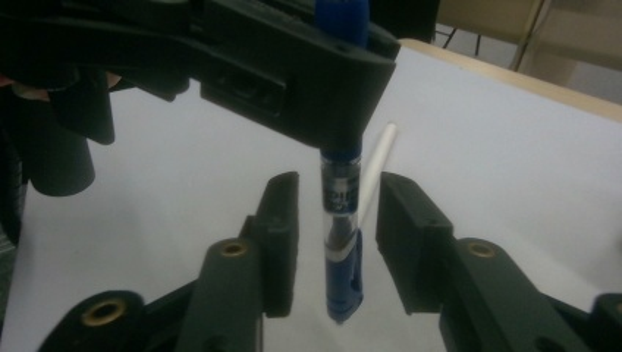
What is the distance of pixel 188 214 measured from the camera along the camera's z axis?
0.236 meters

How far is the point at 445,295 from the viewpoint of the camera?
0.230 ft

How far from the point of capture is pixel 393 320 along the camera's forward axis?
0.551 feet

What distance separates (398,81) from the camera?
15.90 inches

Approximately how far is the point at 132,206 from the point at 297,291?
0.491 ft

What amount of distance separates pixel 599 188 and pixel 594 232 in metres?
0.051

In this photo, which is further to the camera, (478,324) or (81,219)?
(81,219)

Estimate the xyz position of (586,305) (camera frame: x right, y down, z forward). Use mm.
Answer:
(147, 69, 169)

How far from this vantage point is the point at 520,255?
0.194m

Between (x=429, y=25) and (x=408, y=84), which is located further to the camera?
(x=429, y=25)

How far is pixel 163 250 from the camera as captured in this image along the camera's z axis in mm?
210

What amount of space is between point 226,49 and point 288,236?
0.044 meters

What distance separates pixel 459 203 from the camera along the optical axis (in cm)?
23.2

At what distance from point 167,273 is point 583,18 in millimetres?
1703

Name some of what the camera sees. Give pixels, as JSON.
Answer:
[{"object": "thin white rod", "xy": [377, 165]}]

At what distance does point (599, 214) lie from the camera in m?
0.217

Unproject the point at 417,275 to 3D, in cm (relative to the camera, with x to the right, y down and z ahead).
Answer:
(2.5, 2.3, 7.5)

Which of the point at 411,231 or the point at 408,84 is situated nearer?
the point at 411,231
